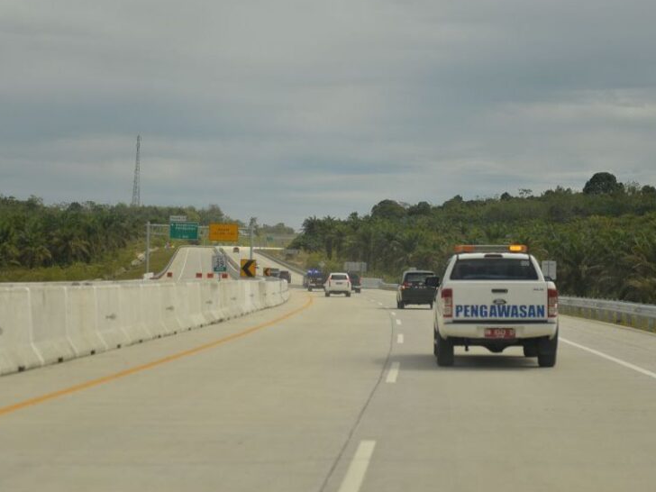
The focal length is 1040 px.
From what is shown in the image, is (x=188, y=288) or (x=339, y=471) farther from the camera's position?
(x=188, y=288)

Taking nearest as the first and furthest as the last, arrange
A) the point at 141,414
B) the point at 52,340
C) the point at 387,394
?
the point at 141,414 < the point at 387,394 < the point at 52,340

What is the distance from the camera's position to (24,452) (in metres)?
8.88

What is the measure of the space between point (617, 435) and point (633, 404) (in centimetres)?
259

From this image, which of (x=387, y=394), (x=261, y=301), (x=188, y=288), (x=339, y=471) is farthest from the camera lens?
(x=261, y=301)

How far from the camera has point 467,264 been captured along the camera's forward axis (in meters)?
18.3

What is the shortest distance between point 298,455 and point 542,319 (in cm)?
888

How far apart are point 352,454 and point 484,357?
11.4m

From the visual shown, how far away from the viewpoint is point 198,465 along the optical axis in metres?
8.35

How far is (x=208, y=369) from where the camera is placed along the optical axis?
16785mm

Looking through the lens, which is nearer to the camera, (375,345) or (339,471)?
(339,471)

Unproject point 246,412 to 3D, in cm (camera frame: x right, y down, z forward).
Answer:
(-90, 183, 1152)

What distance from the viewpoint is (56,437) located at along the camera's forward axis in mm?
9729

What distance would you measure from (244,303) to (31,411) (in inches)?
1154

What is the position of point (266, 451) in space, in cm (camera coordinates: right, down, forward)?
(-53, 176, 901)

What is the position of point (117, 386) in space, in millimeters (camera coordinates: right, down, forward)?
(-2851, 1899, 14193)

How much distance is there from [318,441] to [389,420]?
1611 mm

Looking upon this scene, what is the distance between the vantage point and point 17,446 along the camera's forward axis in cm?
921

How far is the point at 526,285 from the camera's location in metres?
16.8

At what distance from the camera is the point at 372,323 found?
3319cm

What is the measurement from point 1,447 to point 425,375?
8058 mm

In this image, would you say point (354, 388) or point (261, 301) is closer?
point (354, 388)

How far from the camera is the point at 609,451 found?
9.11 meters
